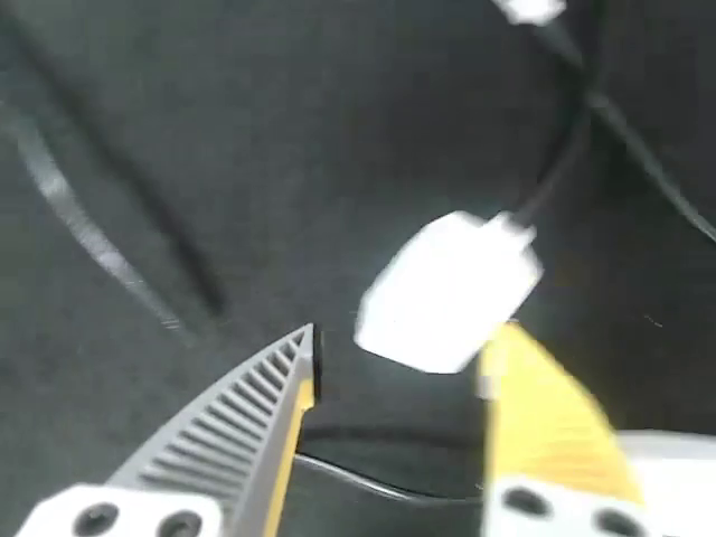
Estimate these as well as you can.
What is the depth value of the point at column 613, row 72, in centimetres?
15.4 centimetres
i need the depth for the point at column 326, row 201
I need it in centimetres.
16.3 centimetres
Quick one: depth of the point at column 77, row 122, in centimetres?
15.6 centimetres
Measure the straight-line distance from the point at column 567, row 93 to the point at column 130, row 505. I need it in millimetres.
154 millimetres
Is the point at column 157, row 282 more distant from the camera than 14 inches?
Nope
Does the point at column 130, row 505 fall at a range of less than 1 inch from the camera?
Nope
